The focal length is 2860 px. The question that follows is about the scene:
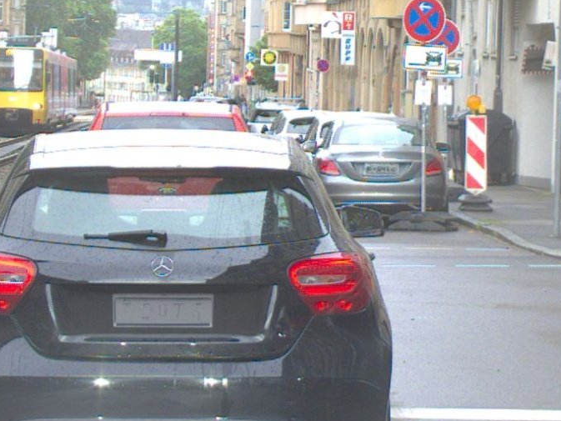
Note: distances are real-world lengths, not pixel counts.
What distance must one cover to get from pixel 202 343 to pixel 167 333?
5.6 inches

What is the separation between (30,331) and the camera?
1030cm

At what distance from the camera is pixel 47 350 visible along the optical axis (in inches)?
404

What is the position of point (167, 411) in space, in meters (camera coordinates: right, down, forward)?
(-0.41, 0.72, 10.29)

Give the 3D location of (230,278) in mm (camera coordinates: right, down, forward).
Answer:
(-180, 244, 10306)

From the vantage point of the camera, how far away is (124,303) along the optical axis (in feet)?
33.9

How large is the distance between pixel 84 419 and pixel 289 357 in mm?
770

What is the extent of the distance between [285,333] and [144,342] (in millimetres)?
508

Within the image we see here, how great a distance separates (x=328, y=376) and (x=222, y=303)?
18.2 inches

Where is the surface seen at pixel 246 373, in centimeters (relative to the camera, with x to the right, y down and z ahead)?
(-12, 58, 1032)

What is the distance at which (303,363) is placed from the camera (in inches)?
406

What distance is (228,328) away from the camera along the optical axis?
10.3m

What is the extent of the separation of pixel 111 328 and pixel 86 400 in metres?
0.34

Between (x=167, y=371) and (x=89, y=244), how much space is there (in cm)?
54

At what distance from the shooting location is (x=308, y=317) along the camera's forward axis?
33.9ft

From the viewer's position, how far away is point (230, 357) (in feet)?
33.7

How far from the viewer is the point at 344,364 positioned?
10.4 meters

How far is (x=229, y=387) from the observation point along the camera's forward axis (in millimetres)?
10335
